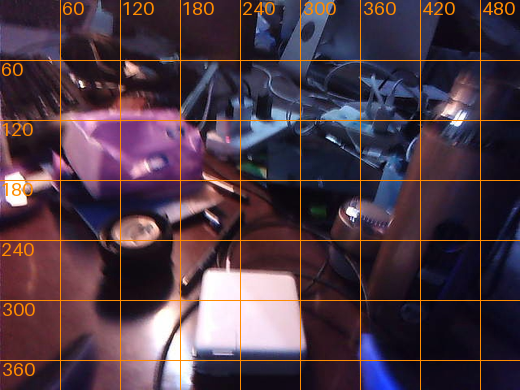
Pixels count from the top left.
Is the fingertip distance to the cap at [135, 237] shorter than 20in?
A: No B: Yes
B
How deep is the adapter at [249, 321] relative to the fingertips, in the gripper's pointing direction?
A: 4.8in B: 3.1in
A
